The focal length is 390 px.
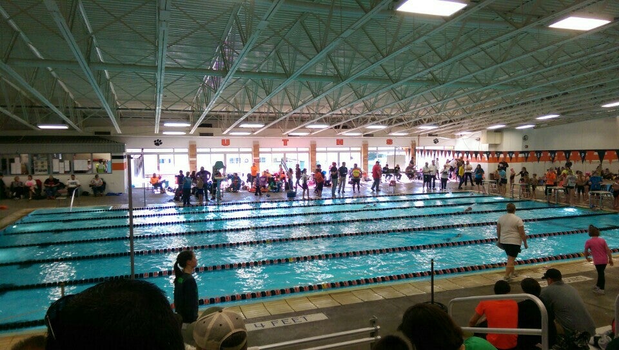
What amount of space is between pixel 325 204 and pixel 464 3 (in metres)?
10.2

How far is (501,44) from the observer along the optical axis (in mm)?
10000

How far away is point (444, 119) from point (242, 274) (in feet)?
57.2

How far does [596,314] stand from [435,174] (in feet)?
48.0

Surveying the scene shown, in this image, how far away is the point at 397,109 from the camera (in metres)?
21.8

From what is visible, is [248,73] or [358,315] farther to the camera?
[248,73]

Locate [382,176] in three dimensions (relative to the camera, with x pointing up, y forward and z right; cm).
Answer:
(-8, 2552, 476)

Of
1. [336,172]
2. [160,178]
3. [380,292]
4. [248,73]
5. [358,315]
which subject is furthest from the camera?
[160,178]

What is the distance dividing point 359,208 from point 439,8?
9.06m

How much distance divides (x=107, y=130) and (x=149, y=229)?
1246 cm

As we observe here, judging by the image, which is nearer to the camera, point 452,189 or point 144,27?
point 144,27

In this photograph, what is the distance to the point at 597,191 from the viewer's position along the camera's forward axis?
12359 millimetres

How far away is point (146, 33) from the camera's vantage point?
8141 mm

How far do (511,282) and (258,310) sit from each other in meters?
3.75

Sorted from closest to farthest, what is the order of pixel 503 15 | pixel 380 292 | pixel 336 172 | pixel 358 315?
pixel 358 315 → pixel 380 292 → pixel 503 15 → pixel 336 172

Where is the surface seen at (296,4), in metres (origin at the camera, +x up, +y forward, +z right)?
(2.55, 5.87, -0.20)

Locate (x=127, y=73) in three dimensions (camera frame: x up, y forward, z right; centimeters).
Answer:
(301, 1164, -541)

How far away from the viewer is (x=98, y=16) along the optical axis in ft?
23.8

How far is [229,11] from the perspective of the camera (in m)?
6.96

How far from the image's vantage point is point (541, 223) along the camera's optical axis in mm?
10875

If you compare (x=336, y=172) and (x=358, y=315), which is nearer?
(x=358, y=315)

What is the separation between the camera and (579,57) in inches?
370

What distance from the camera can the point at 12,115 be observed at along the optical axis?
13.7 meters
